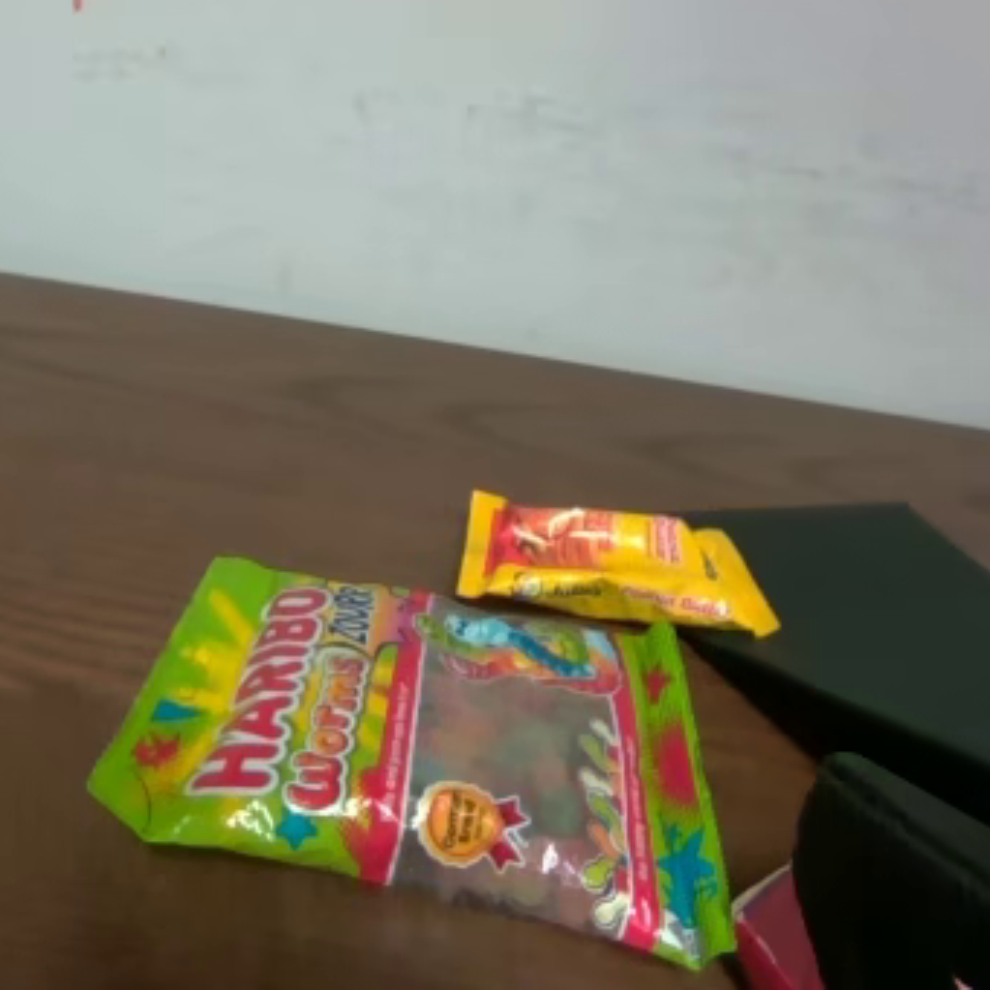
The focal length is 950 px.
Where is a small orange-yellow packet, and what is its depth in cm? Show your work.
Pixel: (593, 564)
Edges: (467, 545), (752, 582)
Apparent span = √((752 - 467)² + (582 - 545)²) = 287 px
True span ≈ 12.0 cm
Distance = focal length · true span / apparent span = 950 · 12.0 / 287 = 39.7 cm
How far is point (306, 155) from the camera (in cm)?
56.3
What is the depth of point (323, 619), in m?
0.345
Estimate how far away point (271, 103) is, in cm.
54.9
